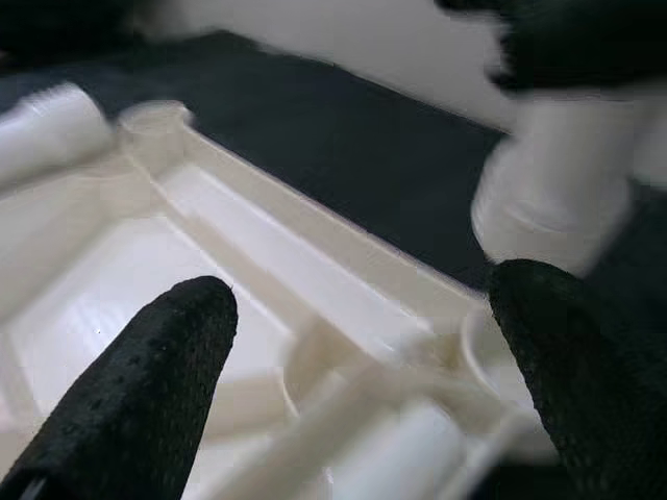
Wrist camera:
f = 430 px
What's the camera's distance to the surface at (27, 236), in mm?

245 millimeters, roughly.

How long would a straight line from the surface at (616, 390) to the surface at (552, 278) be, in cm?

Best guess: 2.7 centimeters.

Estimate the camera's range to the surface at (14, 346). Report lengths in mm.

204 millimeters from the camera.

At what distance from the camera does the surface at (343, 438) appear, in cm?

Approximately 14.3 centimeters.

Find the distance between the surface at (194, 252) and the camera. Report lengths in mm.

Roughly 265 millimeters.

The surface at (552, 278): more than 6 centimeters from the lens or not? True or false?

true

